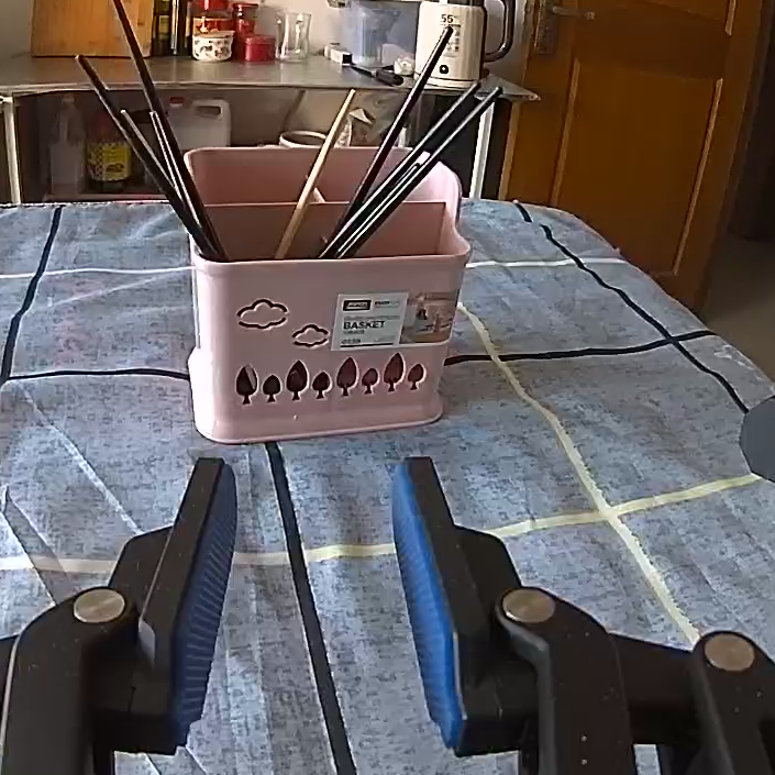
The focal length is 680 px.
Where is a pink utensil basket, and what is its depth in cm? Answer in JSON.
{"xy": [306, 344], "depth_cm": 35.7}
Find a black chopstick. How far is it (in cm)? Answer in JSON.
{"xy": [184, 185], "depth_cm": 31.5}
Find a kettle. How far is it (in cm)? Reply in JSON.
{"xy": [458, 1], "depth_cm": 128.8}
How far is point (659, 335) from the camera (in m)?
0.501
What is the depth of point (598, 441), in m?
0.378
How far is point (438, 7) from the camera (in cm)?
129.3
